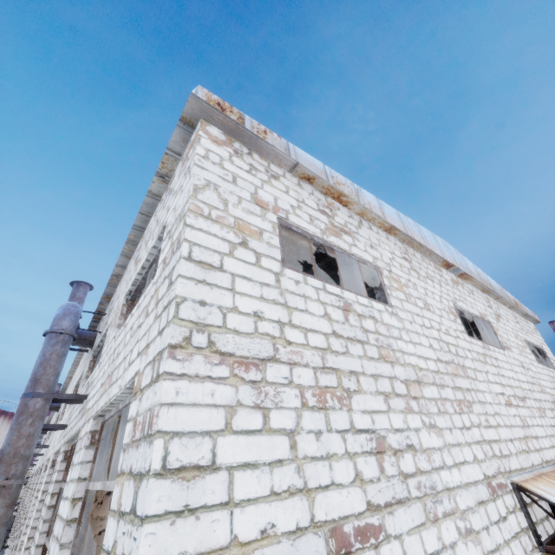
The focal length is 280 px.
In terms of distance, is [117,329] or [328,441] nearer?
[328,441]

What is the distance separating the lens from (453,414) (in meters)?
5.05

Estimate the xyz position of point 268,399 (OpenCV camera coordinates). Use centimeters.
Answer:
(-10, 128, 291)

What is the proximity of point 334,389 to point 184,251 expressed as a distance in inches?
99.3

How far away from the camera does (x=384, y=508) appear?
313 cm

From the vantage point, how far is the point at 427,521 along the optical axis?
3.43 meters

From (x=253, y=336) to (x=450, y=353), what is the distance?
5.35 metres

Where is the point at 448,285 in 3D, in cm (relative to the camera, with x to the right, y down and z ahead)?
(542, 26, 879)

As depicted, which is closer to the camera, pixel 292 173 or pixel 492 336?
pixel 292 173

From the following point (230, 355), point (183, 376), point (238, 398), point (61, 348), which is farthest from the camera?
point (61, 348)

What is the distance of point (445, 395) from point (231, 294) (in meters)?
4.64

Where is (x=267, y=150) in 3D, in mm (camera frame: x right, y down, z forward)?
(-193, -2455, 5363)

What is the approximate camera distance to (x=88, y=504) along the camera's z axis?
448cm

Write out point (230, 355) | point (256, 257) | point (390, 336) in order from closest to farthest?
point (230, 355) < point (256, 257) < point (390, 336)

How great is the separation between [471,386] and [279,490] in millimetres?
5605

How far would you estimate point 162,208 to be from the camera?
5473mm

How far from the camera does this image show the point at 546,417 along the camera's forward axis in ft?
27.2

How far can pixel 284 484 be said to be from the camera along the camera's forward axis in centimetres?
258

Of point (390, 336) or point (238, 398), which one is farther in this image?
point (390, 336)

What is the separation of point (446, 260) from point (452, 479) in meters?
6.72

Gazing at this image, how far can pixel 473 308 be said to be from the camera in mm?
9211

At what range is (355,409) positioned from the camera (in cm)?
361

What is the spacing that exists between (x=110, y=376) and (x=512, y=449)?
8149 millimetres
